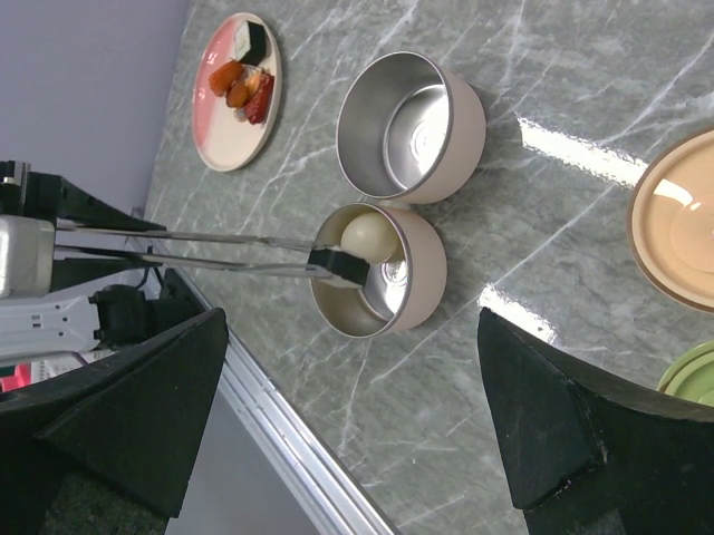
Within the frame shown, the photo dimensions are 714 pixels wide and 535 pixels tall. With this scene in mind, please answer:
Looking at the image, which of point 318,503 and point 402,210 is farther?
point 318,503

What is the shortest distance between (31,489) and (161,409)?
0.124 feet

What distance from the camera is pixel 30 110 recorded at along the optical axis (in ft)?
2.188

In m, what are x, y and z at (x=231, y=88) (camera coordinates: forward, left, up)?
(0.567, 0.174, 0.229)

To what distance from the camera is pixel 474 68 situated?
367 millimetres

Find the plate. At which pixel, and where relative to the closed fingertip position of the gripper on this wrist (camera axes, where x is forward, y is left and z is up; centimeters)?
[230, 134], offset (45.7, 18.1, 20.0)

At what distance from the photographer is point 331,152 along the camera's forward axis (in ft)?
1.584

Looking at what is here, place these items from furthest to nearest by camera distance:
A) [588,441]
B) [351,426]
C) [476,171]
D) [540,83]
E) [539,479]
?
1. [351,426]
2. [476,171]
3. [540,83]
4. [539,479]
5. [588,441]

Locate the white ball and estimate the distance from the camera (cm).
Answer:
(367, 236), 39.5 cm

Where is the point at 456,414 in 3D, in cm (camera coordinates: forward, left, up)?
(38.2, -8.0, -13.0)

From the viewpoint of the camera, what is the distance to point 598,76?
30.4 centimetres

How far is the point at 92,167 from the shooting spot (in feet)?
2.495

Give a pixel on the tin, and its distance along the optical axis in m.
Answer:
(423, 288), 0.350 m

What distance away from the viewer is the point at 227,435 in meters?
0.631

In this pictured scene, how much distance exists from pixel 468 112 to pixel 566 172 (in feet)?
0.278

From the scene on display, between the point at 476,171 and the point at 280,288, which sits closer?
the point at 476,171

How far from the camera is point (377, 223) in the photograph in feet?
1.296

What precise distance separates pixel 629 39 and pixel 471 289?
0.209m

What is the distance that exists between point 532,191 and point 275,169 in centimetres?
33.0

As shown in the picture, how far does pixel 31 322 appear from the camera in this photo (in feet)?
1.675
